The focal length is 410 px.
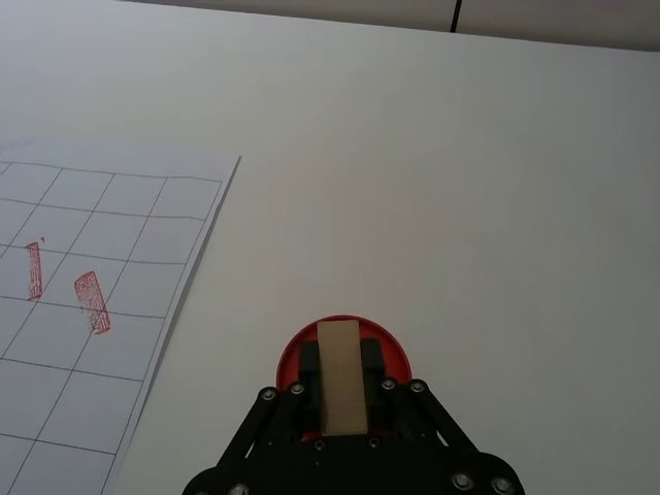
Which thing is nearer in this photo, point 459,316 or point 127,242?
point 459,316

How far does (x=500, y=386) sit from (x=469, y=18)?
30.4 centimetres

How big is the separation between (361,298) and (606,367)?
0.432 feet

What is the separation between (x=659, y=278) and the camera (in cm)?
23.5

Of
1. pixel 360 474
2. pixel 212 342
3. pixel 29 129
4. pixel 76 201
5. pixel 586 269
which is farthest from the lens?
pixel 29 129

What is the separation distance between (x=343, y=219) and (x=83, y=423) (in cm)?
17.7

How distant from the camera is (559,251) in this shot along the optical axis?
0.804 ft

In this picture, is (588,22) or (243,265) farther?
(588,22)

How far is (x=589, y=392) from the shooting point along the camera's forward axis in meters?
0.202

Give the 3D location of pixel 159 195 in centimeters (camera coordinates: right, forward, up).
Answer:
(-11.2, 26.9, 3.5)

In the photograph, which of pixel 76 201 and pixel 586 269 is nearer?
pixel 586 269

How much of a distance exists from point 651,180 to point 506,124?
3.97 inches

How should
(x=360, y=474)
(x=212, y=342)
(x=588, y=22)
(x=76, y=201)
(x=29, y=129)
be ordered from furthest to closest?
(x=588, y=22), (x=29, y=129), (x=76, y=201), (x=212, y=342), (x=360, y=474)

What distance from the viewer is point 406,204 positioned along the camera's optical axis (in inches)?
10.37

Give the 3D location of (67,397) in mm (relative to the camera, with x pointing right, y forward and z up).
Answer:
(-130, 201, -75)

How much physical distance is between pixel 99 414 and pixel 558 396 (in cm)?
22.7

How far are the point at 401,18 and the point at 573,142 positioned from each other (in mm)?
183

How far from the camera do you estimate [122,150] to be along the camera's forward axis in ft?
0.955

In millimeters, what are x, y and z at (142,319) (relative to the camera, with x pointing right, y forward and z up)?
(-102, 224, -39)

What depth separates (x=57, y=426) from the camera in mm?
194

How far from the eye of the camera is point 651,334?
0.713 feet

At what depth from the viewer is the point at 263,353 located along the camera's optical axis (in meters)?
0.214

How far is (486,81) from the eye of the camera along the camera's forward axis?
318 mm
